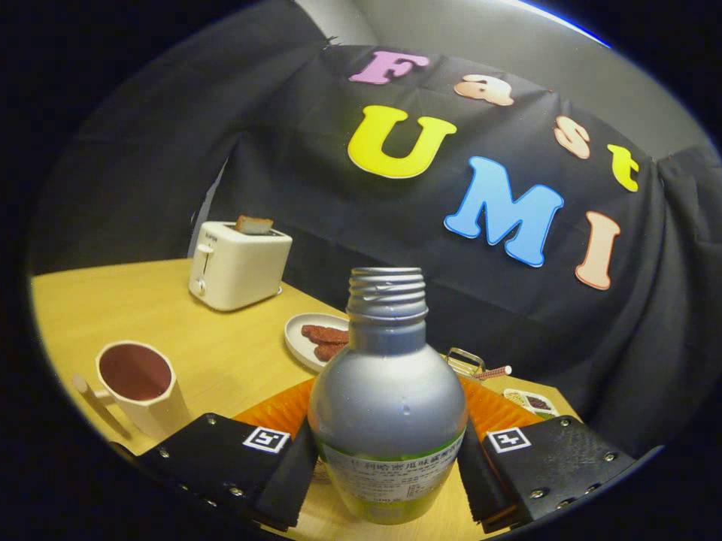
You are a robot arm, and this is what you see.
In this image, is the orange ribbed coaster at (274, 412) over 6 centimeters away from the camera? Yes
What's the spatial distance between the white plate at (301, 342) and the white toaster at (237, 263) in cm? 19.9
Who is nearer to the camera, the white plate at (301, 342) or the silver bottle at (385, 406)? silver bottle
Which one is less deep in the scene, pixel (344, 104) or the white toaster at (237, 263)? white toaster at (237, 263)
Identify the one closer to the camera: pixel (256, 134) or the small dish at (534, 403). small dish at (534, 403)
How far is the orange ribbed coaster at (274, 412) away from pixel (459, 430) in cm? 8.1
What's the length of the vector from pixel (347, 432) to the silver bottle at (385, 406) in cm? 2.0
